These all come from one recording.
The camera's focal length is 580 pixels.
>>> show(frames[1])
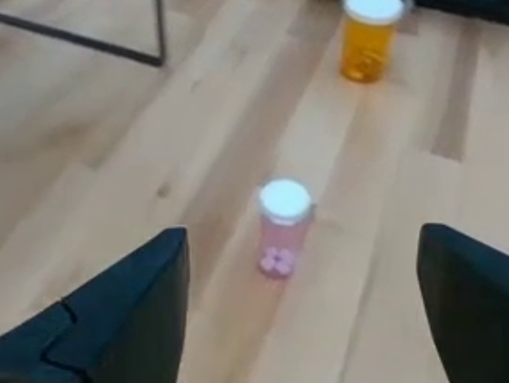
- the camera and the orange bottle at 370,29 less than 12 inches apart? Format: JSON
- {"result": false}
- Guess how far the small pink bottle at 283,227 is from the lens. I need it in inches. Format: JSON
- {"result_in": 13}
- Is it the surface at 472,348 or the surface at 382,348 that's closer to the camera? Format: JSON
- {"result": "surface at 472,348"}
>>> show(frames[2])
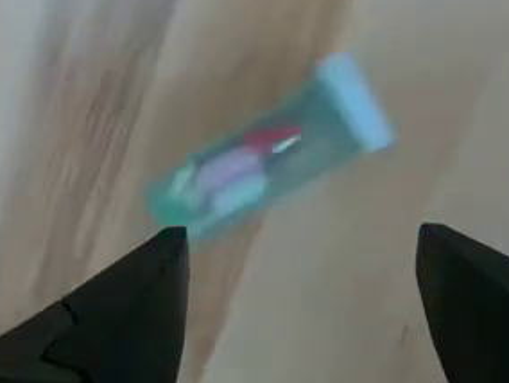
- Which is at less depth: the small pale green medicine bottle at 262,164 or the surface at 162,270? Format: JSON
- {"result": "surface at 162,270"}
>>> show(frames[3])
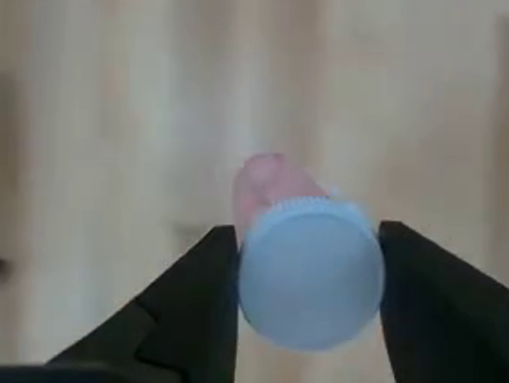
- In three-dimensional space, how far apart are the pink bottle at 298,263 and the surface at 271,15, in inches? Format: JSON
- {"result_in": 9}
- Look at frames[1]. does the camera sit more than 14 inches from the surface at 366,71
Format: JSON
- {"result": true}
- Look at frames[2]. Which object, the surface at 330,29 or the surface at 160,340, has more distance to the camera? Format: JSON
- {"result": "surface at 330,29"}
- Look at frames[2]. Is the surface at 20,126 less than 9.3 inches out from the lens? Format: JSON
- {"result": true}
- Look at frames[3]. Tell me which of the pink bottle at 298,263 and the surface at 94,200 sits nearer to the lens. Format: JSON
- {"result": "pink bottle at 298,263"}
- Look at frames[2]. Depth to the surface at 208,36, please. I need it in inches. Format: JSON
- {"result_in": 6}
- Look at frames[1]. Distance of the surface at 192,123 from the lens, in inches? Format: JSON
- {"result_in": 18}
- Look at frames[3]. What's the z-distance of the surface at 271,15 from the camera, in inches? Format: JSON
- {"result_in": 12}
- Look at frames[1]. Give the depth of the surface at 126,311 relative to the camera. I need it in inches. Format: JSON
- {"result_in": 3}
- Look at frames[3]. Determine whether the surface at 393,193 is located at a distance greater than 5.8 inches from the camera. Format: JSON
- {"result": true}
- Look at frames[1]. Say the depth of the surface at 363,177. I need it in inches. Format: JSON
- {"result_in": 16}
